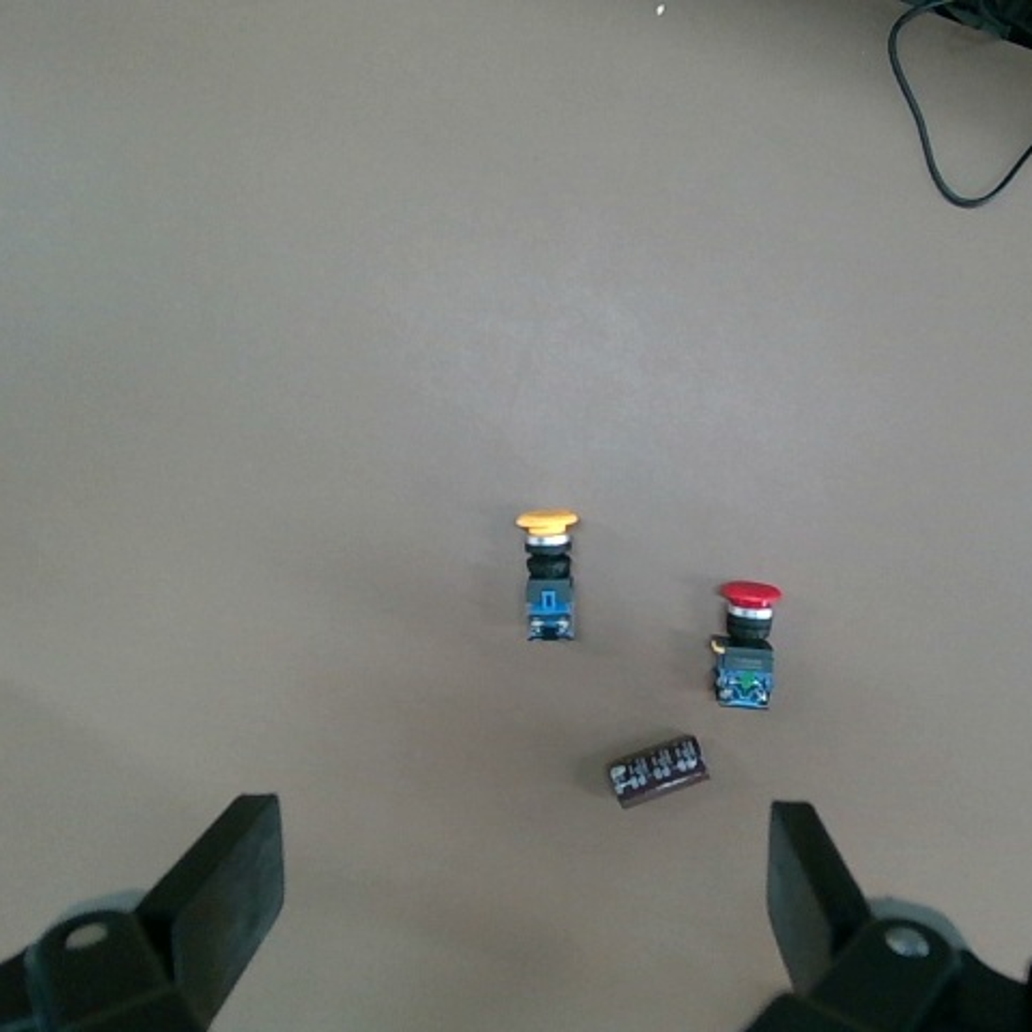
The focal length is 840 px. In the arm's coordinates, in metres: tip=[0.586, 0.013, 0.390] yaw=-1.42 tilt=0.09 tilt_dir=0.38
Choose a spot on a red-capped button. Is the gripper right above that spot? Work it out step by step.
Red-capped button: pixel (742, 592)
Spot straight below the gripper: (578, 591)
Gap right in the picture ~ 0.105 m
Gap up in the picture ~ 0.000 m
Picture right, in the arm's axes = (cos(yaw), sin(yaw)) = (cos(-1.42), sin(-1.42)) = (0.150, -0.989)
Picture up, in the arm's axes = (-sin(yaw), cos(yaw)) = (0.989, 0.150)
Move = gap right * picture right + gap up * picture up = 0.105 * (0.150, -0.989) + 0.000 * (0.989, 0.150) = (0.016, -0.104) m
New position = tip + move = (0.586, 0.013) + (0.016, -0.104) = (0.602, -0.091) m
Distance to move = sqrt(0.016**2 + (-0.104)**2) = 0.105 m
Lined up (within 0.02 m)? 0.105 >= 0.02, so no
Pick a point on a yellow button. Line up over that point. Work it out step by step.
Yellow button: pixel (542, 521)
Spot straight below the gripper: (578, 591)
Gap right in the picture ~ -0.021 m
Gap up in the picture ~ 0.049 m
Picture right, in the arm's axes = (cos(yaw), sin(yaw)) = (cos(-1.42), sin(-1.42)) = (0.150, -0.989)
Picture up, in the arm's axes = (-sin(yaw), cos(yaw)) = (0.989, 0.150)
Move = gap right * picture right + gap up * picture up = -0.021 * (0.150, -0.989) + 0.049 * (0.989, 0.150) = (0.045, 0.028) m
New position = tip + move = (0.586, 0.013) + (0.045, 0.028) = (0.631, 0.041) m
Distance to move = sqrt(0.045**2 + 0.028**2) = 0.053 m
Lined up before moving (within 0.02 m)? 0.053 >= 0.02, so no
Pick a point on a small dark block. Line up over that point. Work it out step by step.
Small dark block: pixel (671, 764)
Spot straight below the gripper: (578, 591)
Gap right in the picture ~ 0.058 m
Gap up in the picture ~ -0.110 m
Picture right, in the arm's axes = (cos(yaw), sin(yaw)) = (cos(-1.42), sin(-1.42)) = (0.150, -0.989)
Picture up, in the arm's axes = (-sin(yaw), cos(yaw)) = (0.989, 0.150)
Move = gap right * picture right + gap up * picture up = 0.058 * (0.150, -0.989) + (-0.110) * (0.989, 0.150) = (-0.100, -0.074) m
New position = tip + move = (0.586, 0.013) + (-0.100, -0.074) = (0.486, -0.061) m
Distance to move = sqrt((-0.100)**2 + (-0.074)**2) = 0.124 m
Lined up before moving (within 0.02 m)? 0.124 >= 0.02, so no
